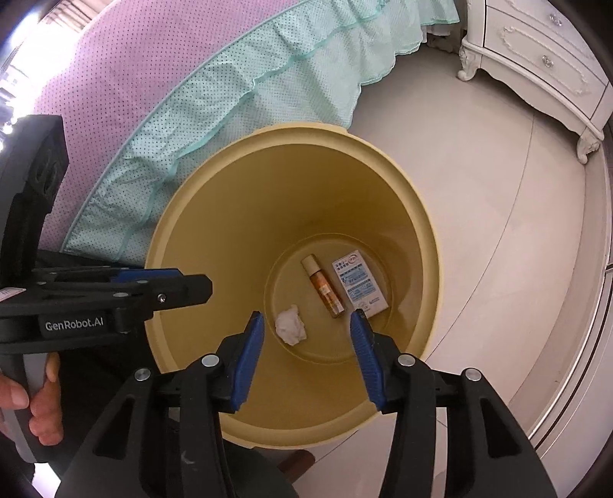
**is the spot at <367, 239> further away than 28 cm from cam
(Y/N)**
Y

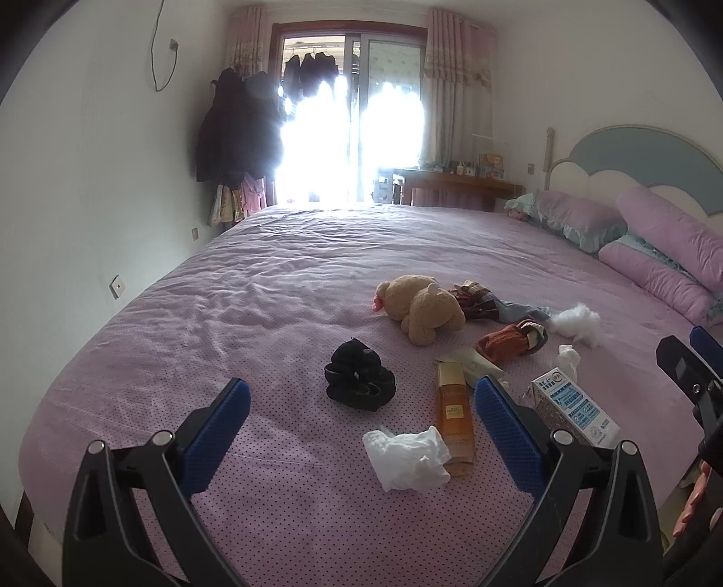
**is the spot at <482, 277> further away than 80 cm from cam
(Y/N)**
N

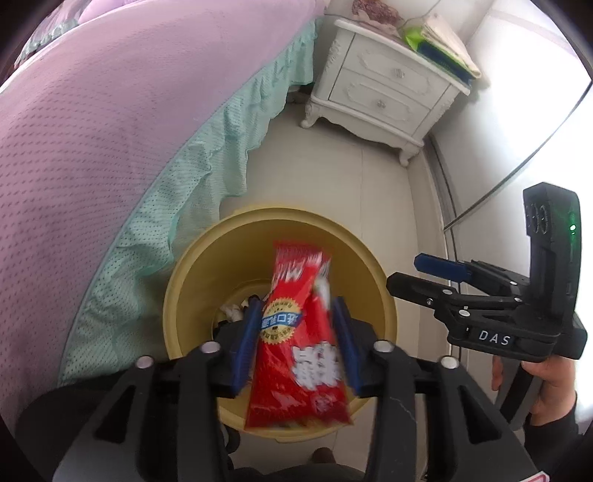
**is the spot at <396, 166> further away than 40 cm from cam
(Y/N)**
Y

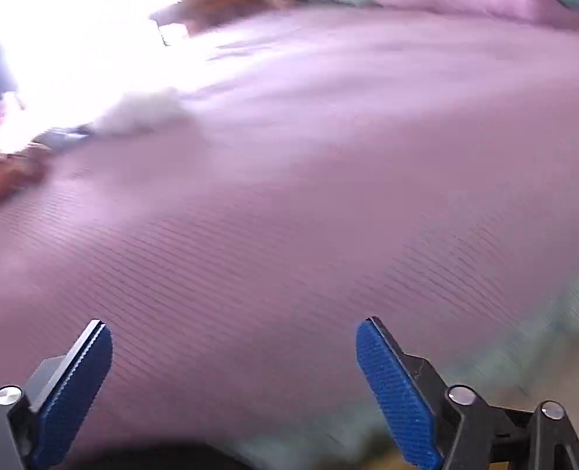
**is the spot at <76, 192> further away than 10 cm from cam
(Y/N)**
Y

